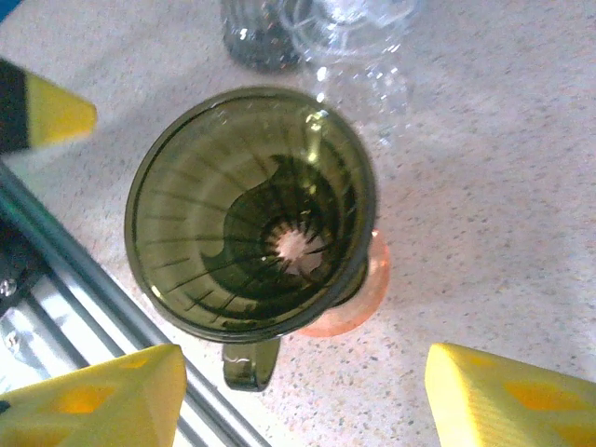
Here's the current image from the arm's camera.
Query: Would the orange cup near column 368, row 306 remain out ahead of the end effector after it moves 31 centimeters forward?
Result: no
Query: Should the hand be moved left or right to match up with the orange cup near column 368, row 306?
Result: right
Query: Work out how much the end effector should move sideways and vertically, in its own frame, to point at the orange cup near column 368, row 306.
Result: right by 4.8 centimeters, down by 9.6 centimeters
